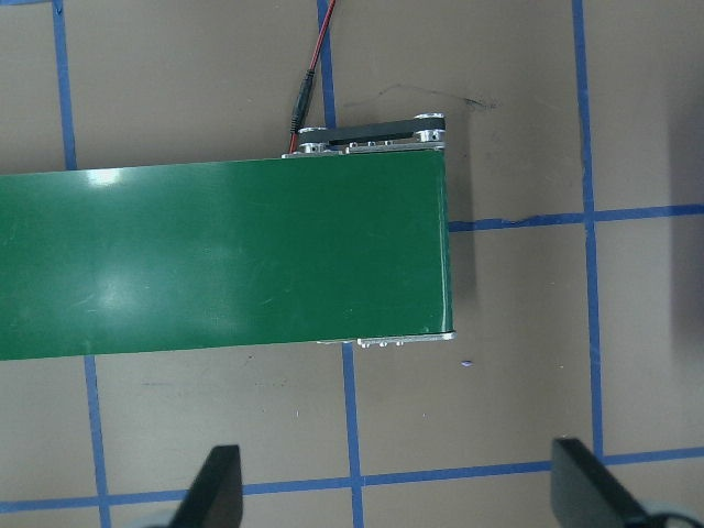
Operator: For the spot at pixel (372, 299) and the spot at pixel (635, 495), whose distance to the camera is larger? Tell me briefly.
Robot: The spot at pixel (635, 495), I'd say.
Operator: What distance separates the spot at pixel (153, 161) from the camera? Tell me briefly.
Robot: Estimated at 46.7 cm.
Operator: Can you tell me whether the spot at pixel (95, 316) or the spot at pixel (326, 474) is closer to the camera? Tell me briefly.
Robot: Going with the spot at pixel (95, 316).
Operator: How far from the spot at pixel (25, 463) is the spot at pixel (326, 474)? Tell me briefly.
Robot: Somewhere around 28.7 cm.
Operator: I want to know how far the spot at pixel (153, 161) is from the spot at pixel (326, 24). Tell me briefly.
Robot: I get 20.0 cm.
